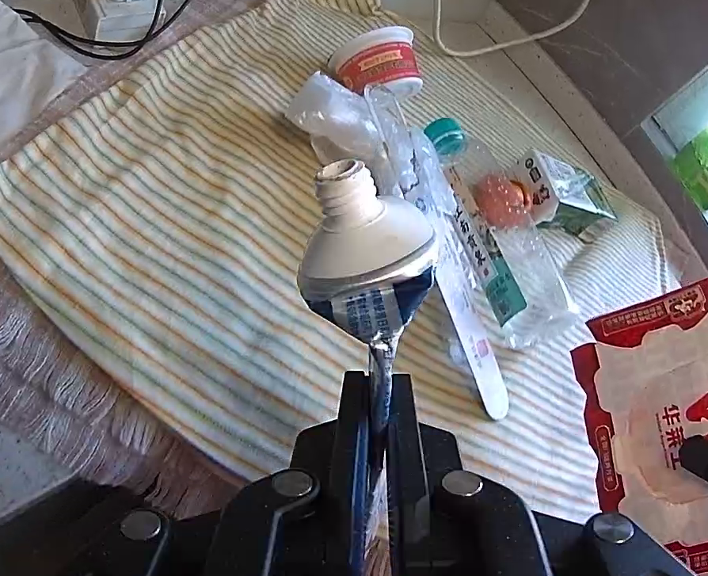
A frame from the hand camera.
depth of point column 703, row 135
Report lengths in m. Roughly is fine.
0.53
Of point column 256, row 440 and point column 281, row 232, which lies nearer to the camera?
point column 256, row 440
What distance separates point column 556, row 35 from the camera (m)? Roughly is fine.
0.59
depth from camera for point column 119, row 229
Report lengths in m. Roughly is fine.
0.23
